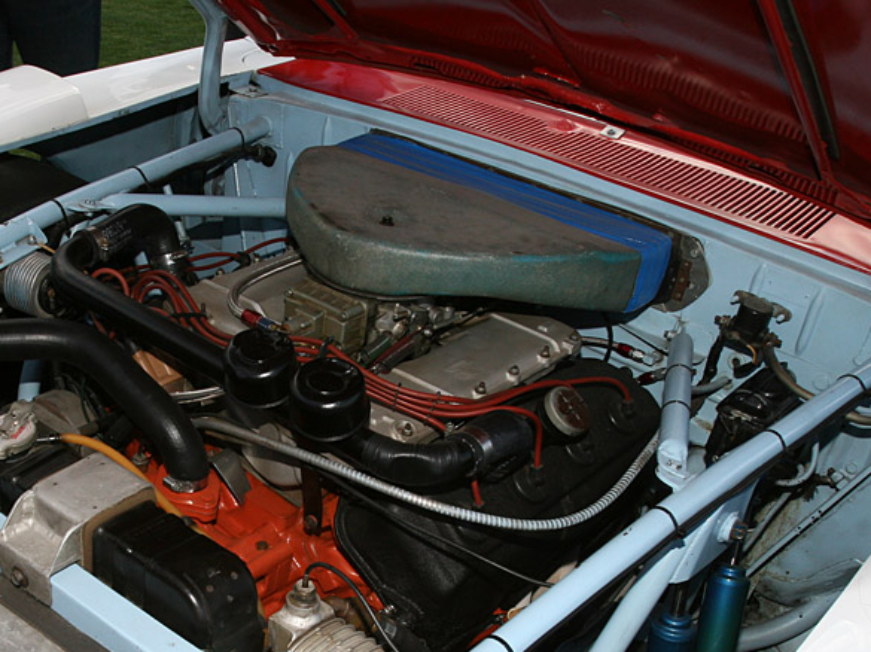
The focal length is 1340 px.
Query: Say the depth of the black rubber hose @ (96, 365). Report lengths in m.
Result: 1.64
Query: i need the depth for the blue air cleaner housing
Report lengths in m.
Result: 1.71
